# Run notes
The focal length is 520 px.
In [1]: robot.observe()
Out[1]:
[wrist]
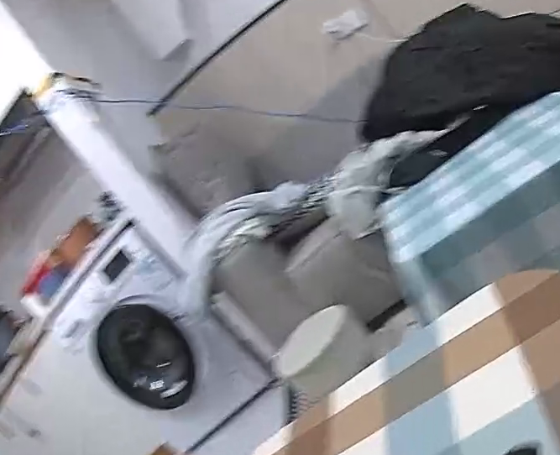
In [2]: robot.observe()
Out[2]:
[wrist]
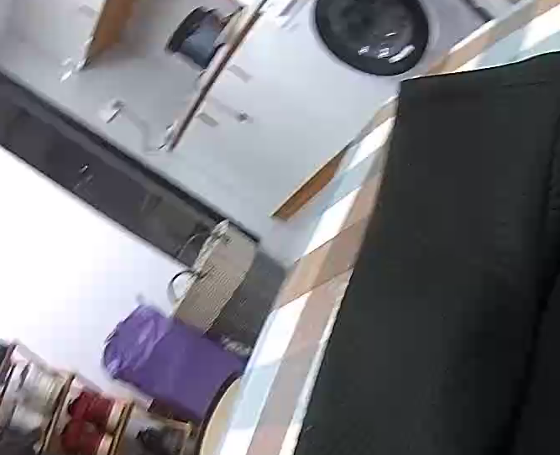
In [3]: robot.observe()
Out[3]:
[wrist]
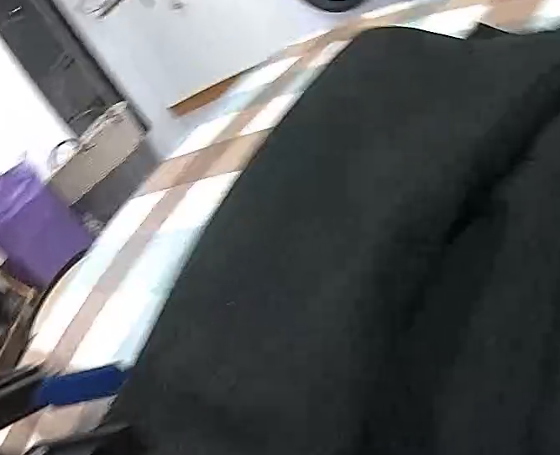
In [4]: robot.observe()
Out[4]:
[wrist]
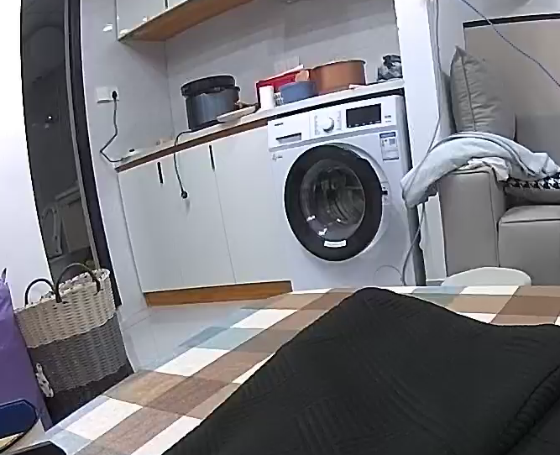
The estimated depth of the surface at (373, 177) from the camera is 7.1 feet.
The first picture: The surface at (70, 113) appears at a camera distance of 6.8 feet.
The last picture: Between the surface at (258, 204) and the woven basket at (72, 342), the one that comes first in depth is the woven basket at (72, 342).
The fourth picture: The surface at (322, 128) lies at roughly 7.8 feet from the camera.
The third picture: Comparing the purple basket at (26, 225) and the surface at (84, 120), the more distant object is the surface at (84, 120).
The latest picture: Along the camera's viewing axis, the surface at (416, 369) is 1.0 feet out.
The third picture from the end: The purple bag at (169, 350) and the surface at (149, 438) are 1.1 feet apart.
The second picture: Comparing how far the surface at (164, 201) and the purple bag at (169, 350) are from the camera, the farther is the surface at (164, 201).
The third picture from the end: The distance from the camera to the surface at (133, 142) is 12.2 feet.
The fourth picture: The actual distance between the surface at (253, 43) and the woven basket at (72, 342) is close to 8.4 feet.
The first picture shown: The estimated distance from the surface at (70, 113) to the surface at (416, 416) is 6.9 feet.
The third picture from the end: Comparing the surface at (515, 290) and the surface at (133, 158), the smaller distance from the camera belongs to the surface at (515, 290).
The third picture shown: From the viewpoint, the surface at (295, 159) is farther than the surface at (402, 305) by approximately 0.3 feet.
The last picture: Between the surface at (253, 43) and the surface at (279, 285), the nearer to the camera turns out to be the surface at (279, 285).
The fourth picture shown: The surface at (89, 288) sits 5.5 feet from the camera.
